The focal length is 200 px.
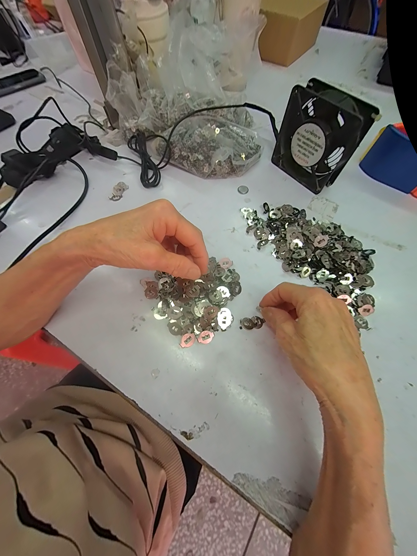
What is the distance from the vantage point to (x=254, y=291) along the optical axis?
0.891 feet

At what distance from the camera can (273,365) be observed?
22.8 cm

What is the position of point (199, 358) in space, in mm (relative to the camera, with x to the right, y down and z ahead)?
(-11, 96, 231)

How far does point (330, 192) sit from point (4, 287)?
48.2 cm

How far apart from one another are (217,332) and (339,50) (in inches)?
35.44

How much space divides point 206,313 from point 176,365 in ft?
0.229

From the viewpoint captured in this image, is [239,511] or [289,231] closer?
[289,231]

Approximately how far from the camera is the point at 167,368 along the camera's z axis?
0.226 m

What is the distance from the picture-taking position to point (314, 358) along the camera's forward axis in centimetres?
14.3

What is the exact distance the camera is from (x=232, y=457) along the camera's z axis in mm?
193

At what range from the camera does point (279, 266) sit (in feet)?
0.946

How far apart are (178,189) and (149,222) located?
221 mm

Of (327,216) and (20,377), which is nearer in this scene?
(327,216)

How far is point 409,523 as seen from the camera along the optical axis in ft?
0.581

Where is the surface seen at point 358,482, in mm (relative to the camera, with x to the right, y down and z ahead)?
(93, 127, 121)

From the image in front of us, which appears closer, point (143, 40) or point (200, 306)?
point (200, 306)

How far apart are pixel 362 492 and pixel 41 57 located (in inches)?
41.20

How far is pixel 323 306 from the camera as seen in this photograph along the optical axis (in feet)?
0.528

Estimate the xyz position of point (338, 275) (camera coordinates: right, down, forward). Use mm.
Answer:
(178, -4, 268)

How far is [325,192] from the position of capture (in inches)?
13.88

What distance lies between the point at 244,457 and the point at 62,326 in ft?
0.832

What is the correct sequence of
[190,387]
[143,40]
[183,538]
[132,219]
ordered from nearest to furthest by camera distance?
[132,219], [190,387], [143,40], [183,538]

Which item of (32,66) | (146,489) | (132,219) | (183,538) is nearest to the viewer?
(132,219)
